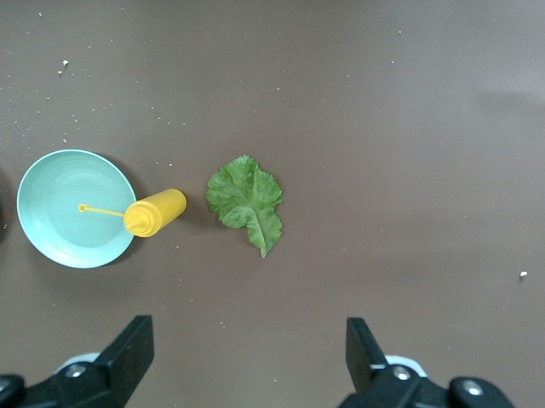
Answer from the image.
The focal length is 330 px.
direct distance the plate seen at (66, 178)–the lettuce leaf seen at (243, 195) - 11.7 inches
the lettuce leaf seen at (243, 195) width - 5.7 inches
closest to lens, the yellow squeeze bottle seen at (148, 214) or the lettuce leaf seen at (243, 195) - the yellow squeeze bottle
